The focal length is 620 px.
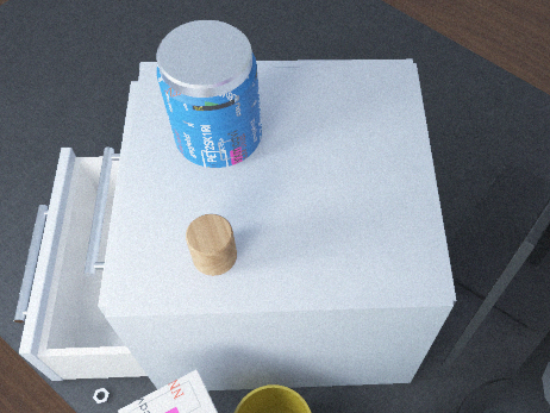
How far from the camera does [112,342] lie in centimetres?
78.1

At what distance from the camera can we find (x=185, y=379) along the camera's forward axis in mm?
566

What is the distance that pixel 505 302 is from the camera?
79.1 centimetres

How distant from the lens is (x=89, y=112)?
0.989 m

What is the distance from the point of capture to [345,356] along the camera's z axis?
657mm

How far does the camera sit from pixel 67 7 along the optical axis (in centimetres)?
111.2

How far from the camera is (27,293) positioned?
2.493 ft

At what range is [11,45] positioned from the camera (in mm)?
1067

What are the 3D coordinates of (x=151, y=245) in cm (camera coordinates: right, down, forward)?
(-11.2, 3.6, 58.2)

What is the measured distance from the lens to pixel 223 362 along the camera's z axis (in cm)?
66.4
